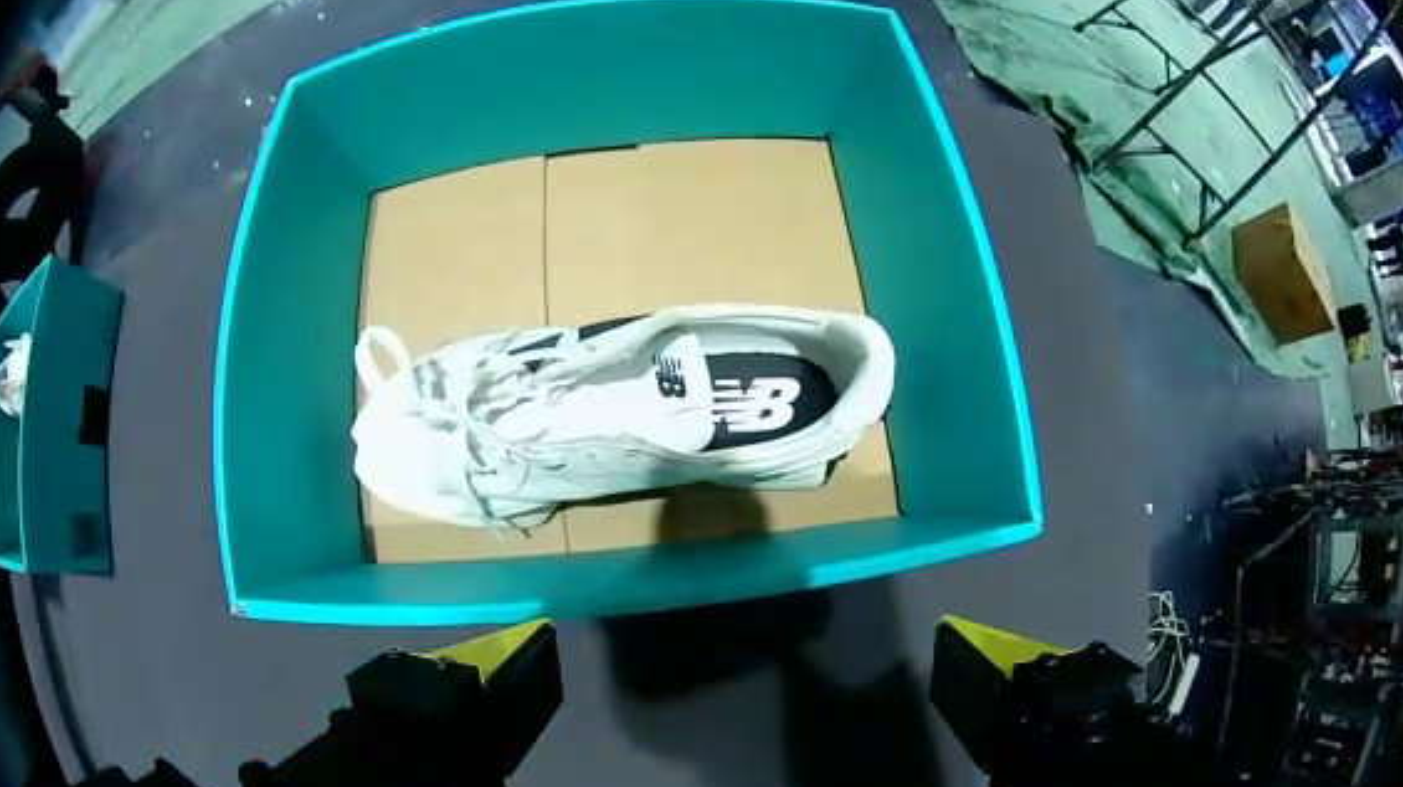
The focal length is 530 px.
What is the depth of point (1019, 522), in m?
0.204
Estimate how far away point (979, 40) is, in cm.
140.9
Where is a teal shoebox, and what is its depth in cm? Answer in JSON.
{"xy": [594, 73], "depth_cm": 25.2}
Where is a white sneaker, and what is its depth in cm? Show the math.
Position in the image: (500, 428)
Endpoints: (618, 321), (630, 492)
Size in the image = √((630 - 618)² + (492 - 321)²) = 171 px
True size ≈ 7.5 cm
Depth = focal length × true size / size in the image = 530 × 7.5 / 171 = 23.2 cm
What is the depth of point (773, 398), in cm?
27.9
